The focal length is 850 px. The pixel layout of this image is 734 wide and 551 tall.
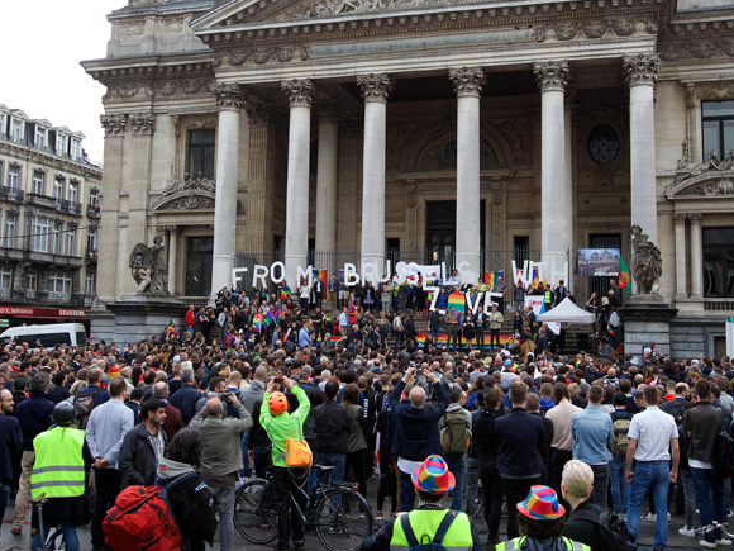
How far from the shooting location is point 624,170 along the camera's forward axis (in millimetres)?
33373

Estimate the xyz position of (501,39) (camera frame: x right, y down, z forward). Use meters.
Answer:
(4.70, -8.20, 29.18)

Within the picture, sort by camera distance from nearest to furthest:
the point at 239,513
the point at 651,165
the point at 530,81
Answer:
1. the point at 239,513
2. the point at 651,165
3. the point at 530,81

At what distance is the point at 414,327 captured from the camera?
26500 mm

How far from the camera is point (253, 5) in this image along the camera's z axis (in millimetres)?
31595

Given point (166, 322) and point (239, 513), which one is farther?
point (166, 322)

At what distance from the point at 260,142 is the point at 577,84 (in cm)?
1304

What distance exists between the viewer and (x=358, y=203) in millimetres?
36495

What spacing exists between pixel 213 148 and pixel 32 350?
63.8 feet

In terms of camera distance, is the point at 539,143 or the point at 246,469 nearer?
the point at 246,469

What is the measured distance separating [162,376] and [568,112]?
23.2 m

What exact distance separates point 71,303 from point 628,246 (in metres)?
40.8

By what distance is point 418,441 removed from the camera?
1032cm

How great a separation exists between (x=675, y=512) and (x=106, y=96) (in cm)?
3211

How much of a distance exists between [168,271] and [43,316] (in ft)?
73.0

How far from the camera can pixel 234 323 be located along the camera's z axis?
27200mm

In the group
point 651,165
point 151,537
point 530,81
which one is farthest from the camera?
point 530,81

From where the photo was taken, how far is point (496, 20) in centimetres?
2917

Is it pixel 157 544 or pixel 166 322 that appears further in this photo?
pixel 166 322

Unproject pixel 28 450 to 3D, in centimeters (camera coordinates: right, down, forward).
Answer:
(-426, 219, 1102)

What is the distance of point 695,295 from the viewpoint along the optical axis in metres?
29.9

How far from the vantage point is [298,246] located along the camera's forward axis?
30.7 m

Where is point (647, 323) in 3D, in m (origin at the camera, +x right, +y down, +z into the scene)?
(8.61, 1.47, 25.96)
